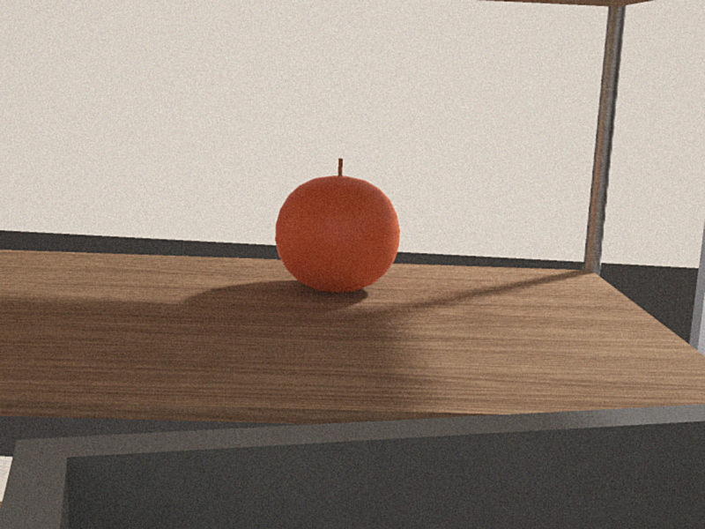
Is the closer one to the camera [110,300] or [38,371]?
[38,371]

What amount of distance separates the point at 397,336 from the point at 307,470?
0.23m

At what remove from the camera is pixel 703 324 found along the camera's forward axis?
158.2 centimetres

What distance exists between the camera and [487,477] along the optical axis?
0.823ft

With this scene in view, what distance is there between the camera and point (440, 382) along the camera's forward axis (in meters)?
0.40

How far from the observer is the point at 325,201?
515mm

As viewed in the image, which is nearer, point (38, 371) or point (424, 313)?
point (38, 371)

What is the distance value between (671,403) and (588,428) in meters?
0.15

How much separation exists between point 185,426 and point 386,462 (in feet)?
7.34

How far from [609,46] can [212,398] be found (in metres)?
0.37

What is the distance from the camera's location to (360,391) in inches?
15.10

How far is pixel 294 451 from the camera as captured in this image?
0.24m

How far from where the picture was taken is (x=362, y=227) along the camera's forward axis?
51.3 cm

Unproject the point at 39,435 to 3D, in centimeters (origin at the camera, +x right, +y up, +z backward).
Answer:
(-76.3, -41.8, -230.8)

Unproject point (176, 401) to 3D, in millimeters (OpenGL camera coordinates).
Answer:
(-67, -52, -363)

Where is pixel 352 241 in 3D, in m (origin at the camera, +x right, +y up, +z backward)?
(0.000, 0.013, -0.511)

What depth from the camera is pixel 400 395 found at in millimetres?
381

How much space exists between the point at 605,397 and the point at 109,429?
2130mm

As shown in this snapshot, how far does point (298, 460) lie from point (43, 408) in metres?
0.16

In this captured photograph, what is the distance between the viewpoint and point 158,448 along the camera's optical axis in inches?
9.03

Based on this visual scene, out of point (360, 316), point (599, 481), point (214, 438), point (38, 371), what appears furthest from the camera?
point (360, 316)

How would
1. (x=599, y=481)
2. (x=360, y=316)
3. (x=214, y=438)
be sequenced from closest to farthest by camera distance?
(x=214, y=438) < (x=599, y=481) < (x=360, y=316)
